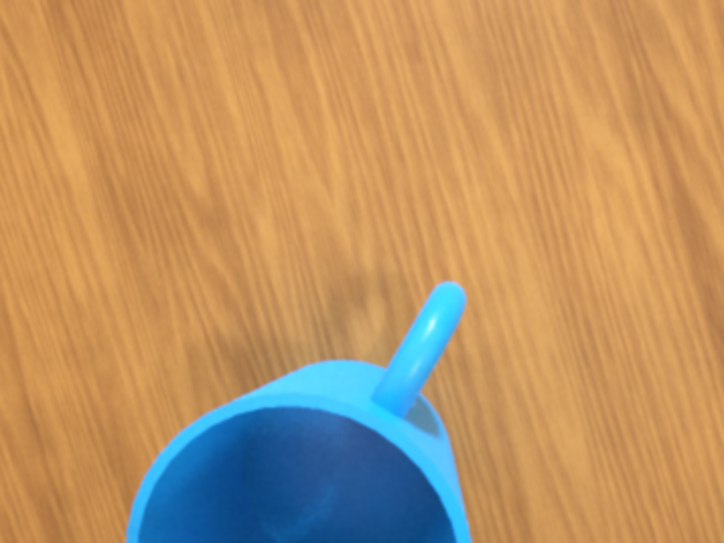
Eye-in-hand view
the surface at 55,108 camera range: 24.8cm.
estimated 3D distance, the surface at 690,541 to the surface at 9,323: 27.5cm.
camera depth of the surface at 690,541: 21.4cm.
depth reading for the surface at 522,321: 22.5cm.
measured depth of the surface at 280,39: 24.1cm.
